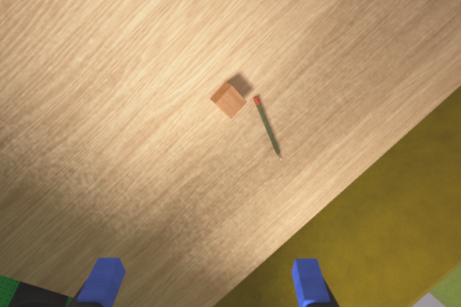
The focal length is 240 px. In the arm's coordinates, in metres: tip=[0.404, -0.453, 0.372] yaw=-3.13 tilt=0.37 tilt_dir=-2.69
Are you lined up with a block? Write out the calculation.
Block: pixel (228, 100)
Going straight down, the gripper lands at: (157, 102)
Error right in the picture ~ 0.100 m
Error up in the picture ~ 0.003 m
Picture right, in the arm's axes = (cos(yaw), sin(yaw)) = (cos(-3.13), sin(-3.13)) = (-1.000, -0.012)
Picture up, in the arm's axes = (-sin(yaw), cos(yaw)) = (0.012, -1.000)
Move = error right * picture right + error up * picture up = 0.100 * (-1.000, -0.012) + 0.003 * (0.012, -1.000) = (-0.100, -0.004) m
New position = tip + move = (0.404, -0.453) + (-0.100, -0.004) = (0.304, -0.457) m
Distance to move = sqrt((-0.100)**2 + (-0.004)**2) = 0.100 m
Lined up (within 0.02 m)? 0.100 >= 0.02, so no
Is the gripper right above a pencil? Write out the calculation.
Pencil: pixel (267, 125)
Going straight down, the gripper lands at: (157, 102)
Error right in the picture ~ 0.182 m
Error up in the picture ~ -0.053 m
Picture right, in the arm's axes = (cos(yaw), sin(yaw)) = (cos(-3.13), sin(-3.13)) = (-1.000, -0.012)
Picture up, in the arm's axes = (-sin(yaw), cos(yaw)) = (0.012, -1.000)
Move = error right * picture right + error up * picture up = 0.182 * (-1.000, -0.012) + (-0.053) * (0.012, -1.000) = (-0.183, 0.051) m
New position = tip + move = (0.404, -0.453) + (-0.183, 0.051) = (0.221, -0.402) m
Distance to move = sqrt((-0.183)**2 + 0.051**2) = 0.190 m
Lined up (within 0.02 m)? 0.190 >= 0.02, so no
